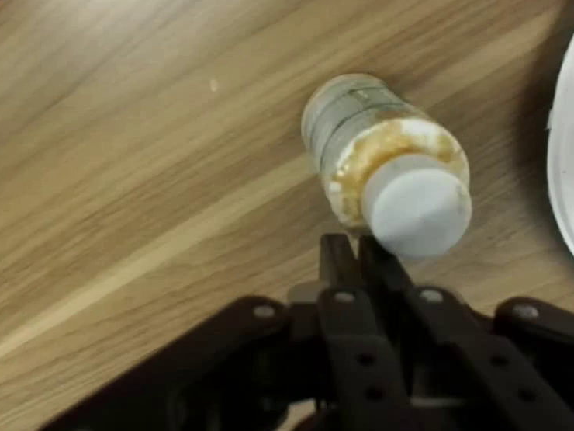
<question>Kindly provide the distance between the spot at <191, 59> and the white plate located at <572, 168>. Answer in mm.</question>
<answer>Approximately 156 millimetres.</answer>
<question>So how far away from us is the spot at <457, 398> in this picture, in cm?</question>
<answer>That's 10.2 centimetres.</answer>
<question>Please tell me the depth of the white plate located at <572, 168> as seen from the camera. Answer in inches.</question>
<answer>About 9.0 inches.</answer>
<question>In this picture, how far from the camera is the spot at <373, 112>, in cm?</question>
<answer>The depth is 16.7 centimetres.</answer>
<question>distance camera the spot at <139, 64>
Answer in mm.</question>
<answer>Looks like 228 millimetres.</answer>
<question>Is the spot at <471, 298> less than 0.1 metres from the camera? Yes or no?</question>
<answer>No.</answer>
